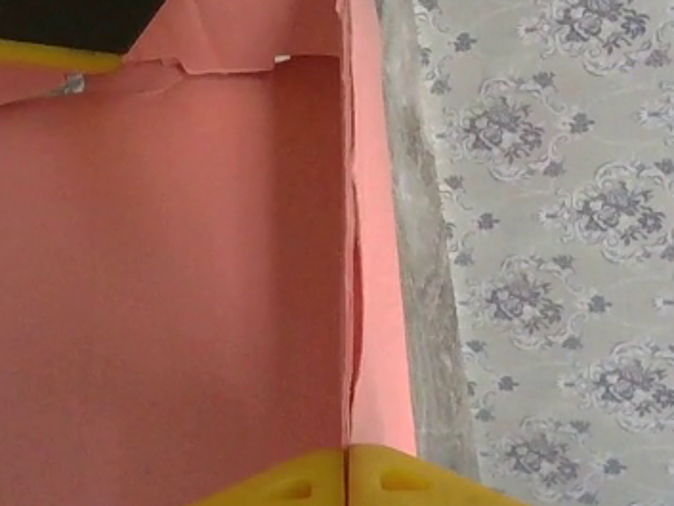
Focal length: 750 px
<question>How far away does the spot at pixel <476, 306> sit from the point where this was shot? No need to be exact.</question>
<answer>20 inches from the camera.</answer>
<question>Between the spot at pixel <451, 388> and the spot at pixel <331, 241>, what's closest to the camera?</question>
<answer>the spot at pixel <331, 241></answer>
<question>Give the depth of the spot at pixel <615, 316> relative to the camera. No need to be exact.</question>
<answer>19 inches from the camera.</answer>
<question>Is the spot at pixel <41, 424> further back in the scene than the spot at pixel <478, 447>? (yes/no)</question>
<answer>no</answer>
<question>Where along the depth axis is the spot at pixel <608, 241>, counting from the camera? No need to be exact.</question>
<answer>18 inches.</answer>
